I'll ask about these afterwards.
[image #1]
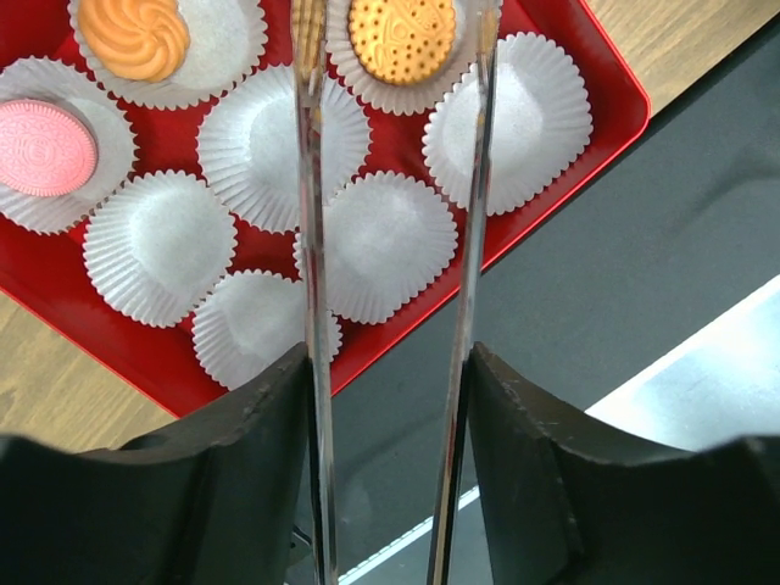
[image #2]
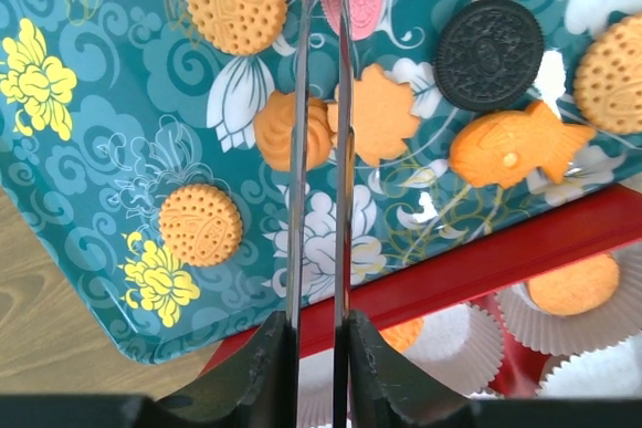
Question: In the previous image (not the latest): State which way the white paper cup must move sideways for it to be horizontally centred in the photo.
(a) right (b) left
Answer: (a)

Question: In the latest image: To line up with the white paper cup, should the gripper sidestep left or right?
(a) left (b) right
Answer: (b)

